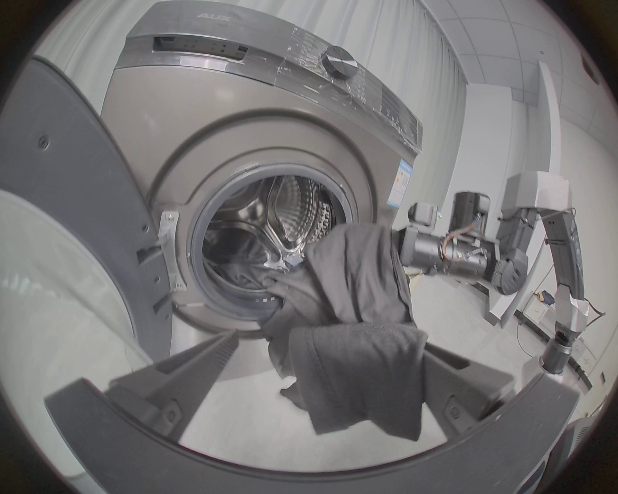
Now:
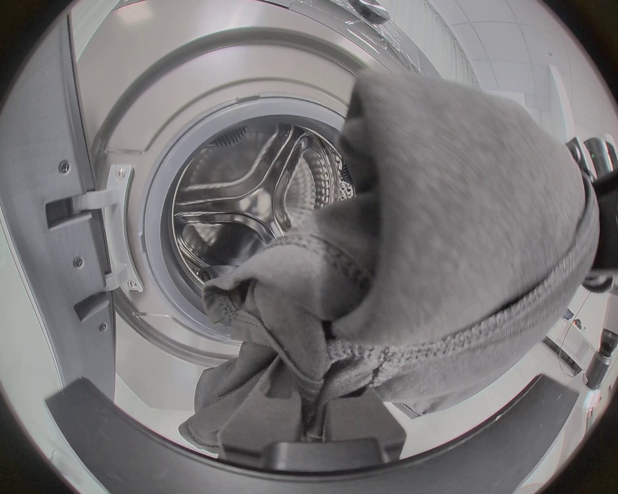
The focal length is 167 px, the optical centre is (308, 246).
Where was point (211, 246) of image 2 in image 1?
[213, 246]
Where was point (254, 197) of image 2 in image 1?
[250, 208]
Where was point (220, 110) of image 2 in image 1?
[235, 178]
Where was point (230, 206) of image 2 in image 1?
[231, 216]
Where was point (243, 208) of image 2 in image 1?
[242, 217]
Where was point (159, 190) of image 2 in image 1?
[201, 228]
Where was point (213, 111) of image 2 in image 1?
[231, 179]
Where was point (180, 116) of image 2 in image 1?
[208, 181]
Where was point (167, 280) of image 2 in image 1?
[205, 280]
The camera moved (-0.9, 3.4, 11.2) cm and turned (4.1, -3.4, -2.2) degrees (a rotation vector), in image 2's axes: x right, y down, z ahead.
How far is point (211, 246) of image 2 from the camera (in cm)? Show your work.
In image 1: (213, 246)
Lens distortion: too large to triangulate
Depth by eye ≈ 45.2 cm
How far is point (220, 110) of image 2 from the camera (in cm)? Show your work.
In image 1: (235, 178)
Lens distortion: too large to triangulate
Depth by eye ≈ 10.5 cm
